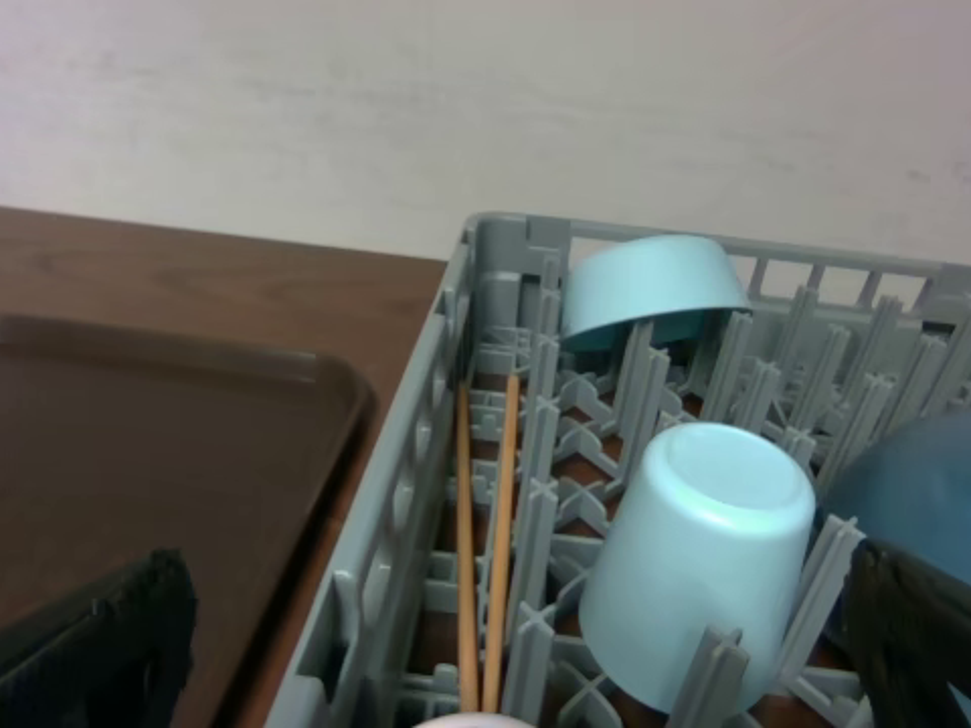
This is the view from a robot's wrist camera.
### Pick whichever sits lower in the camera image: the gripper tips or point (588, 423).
the gripper tips

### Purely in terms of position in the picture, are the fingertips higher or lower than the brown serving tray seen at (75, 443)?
lower

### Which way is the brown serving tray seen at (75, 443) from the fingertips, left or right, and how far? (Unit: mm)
left: 236 mm

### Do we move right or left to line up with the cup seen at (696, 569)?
right

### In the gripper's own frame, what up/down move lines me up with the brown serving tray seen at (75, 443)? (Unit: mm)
down: 119 mm

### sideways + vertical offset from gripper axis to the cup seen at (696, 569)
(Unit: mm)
right: 60 mm, then down: 74 mm

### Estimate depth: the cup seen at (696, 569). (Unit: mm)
205 mm

